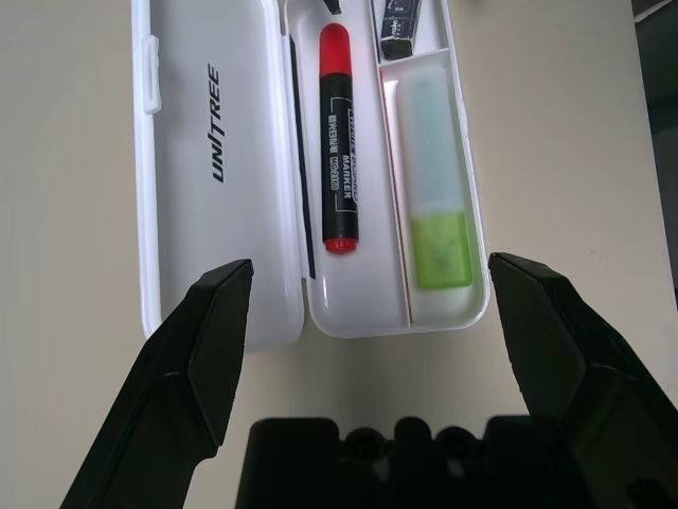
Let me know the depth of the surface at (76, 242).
25.5 centimeters

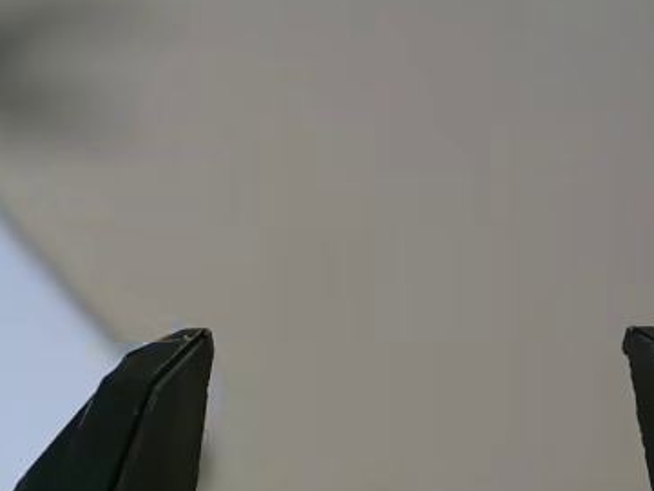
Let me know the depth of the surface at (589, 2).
43.1 centimeters

